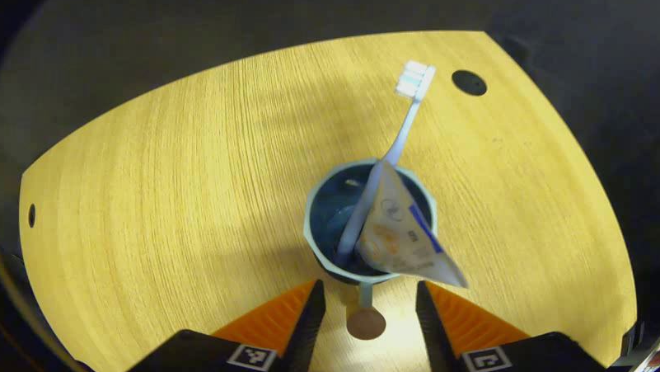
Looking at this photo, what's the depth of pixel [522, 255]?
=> 26.8 cm
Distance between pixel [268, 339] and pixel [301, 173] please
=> 25.6 cm
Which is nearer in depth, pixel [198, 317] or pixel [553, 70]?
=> pixel [198, 317]
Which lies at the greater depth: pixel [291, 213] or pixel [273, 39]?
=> pixel [273, 39]
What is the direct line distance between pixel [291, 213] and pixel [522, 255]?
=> 30.1 cm
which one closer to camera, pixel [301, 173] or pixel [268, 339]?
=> pixel [268, 339]
